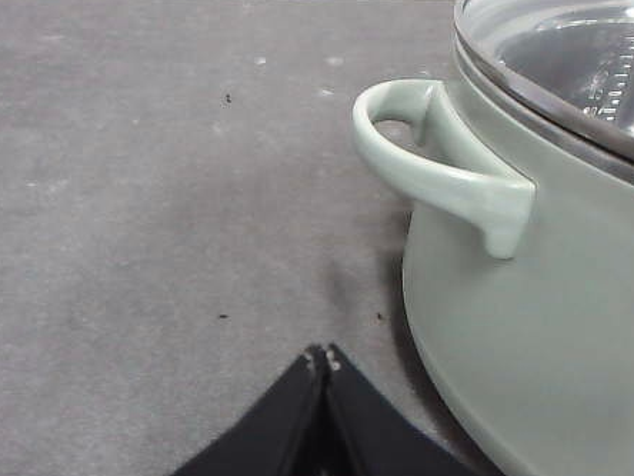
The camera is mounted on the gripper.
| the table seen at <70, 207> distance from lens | 37cm |
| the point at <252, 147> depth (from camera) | 43cm |
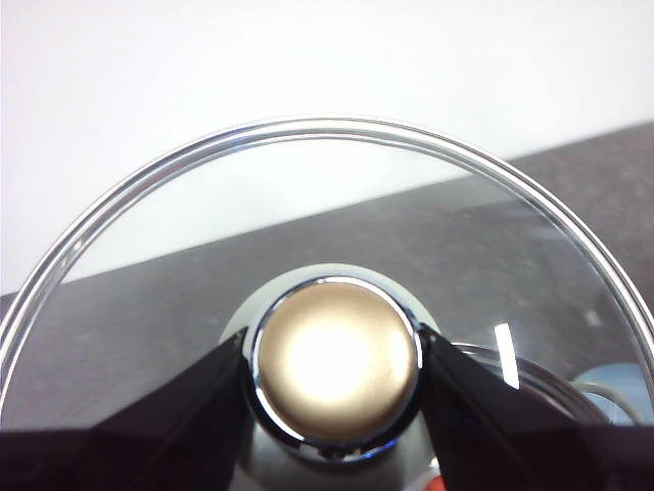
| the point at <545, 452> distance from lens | 6cm |
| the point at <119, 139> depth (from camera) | 68cm |
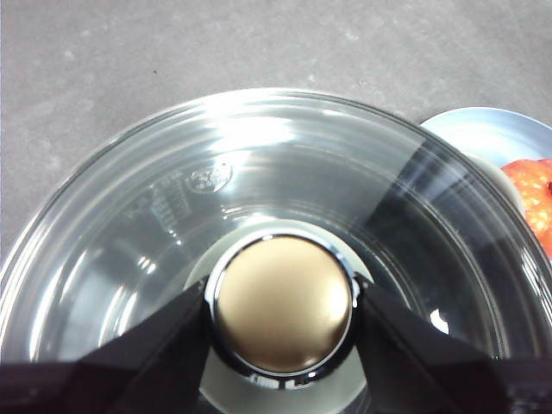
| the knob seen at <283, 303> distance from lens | 11cm |
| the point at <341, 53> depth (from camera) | 41cm |
